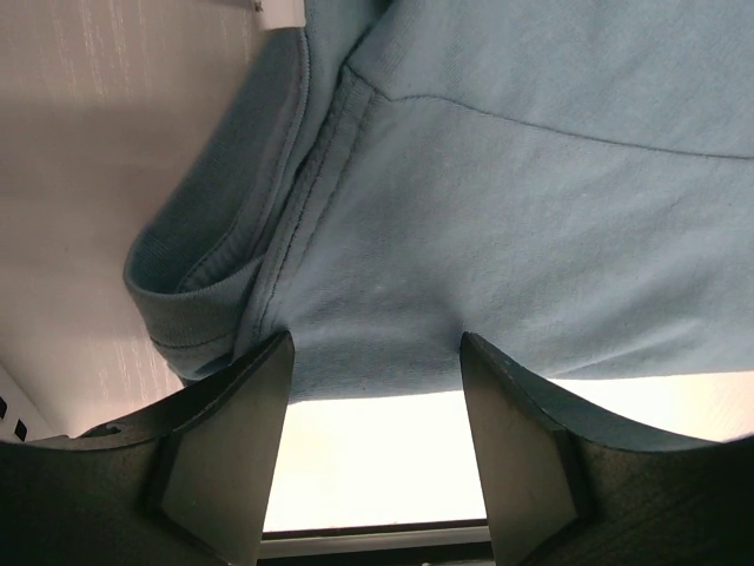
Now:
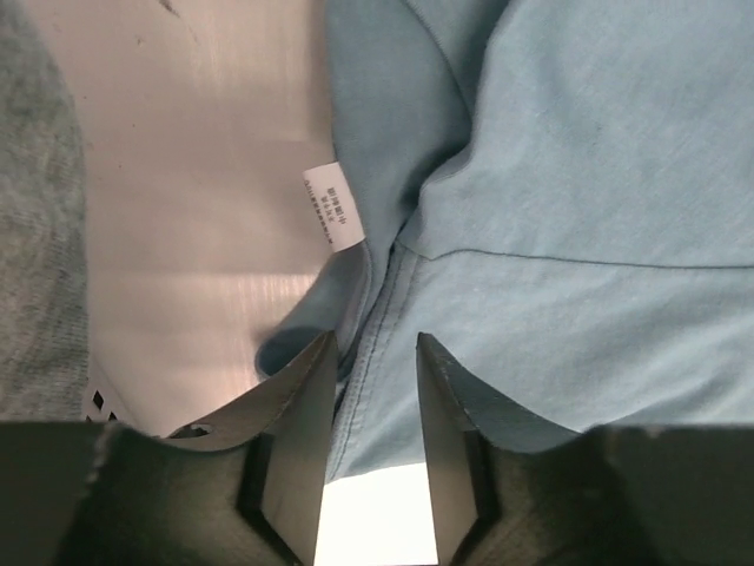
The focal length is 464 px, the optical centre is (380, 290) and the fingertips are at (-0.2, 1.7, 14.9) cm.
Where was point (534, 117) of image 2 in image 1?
out of view
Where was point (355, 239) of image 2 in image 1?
[294, 21]
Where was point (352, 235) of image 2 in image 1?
[291, 14]
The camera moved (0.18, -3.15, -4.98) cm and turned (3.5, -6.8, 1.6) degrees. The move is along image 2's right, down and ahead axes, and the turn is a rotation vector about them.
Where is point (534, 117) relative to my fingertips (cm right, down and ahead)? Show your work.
Same point in image 1: out of view, so can't triangulate
Depth by eye ≈ 13.8 cm
Right of the camera = (x − centre x) × depth / focal length = (534 − 380) × 13.8 / 464 = 4.6 cm
Down from the camera = (y − centre y) × depth / focal length = (117 − 290) × 13.8 / 464 = -5.1 cm
From the fingertips = (right, down, depth) − fingertips = (4.6, -5.1, 13.8) − (-0.2, 1.7, 14.9) = (4.8, -6.8, -1.1) cm
Between the fingers? no
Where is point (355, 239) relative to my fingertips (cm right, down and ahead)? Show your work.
Same point in image 1: (294, 21)
Lens distortion: small
Without the rotation = (294, 21) rotated by (-3.5, 6.8, -1.6) degrees = (345, 63)
Parallax in y = 63 − 239 = -176 px
Pixels from centre = 63 − 290 = -227 px
Depth = (focal length × move down − pixels from centre × move ahead) / parallax = (464 × (-3.15) − (-227) × (-4.98)) / (-176) = (-1461.6 − 1130.46) / (-176) = -2592.06 / (-176) = 14.7 cm
Right of the camera = (x − centre x) × depth / focal length = (355 − 380) × 14.7 / 464 = -0.8 cm
Down from the camera = (y − centre y) × depth / focal length = (239 − 290) × 14.7 / 464 = -1.6 cm
From the fingertips = (right, down, depth) − fingertips = (-0.8, -1.6, 14.7) − (-0.2, 1.7, 14.9) = (-0.6, -3.3, -0.2) cm
Between the fingers? no
